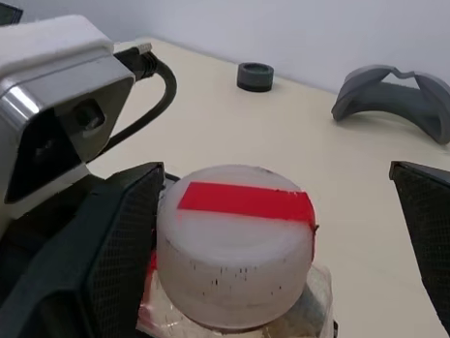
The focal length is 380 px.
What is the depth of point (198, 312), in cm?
9.4
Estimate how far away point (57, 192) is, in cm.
13.7
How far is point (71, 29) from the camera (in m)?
0.113
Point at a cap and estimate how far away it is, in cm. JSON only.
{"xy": [235, 240], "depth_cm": 9.2}
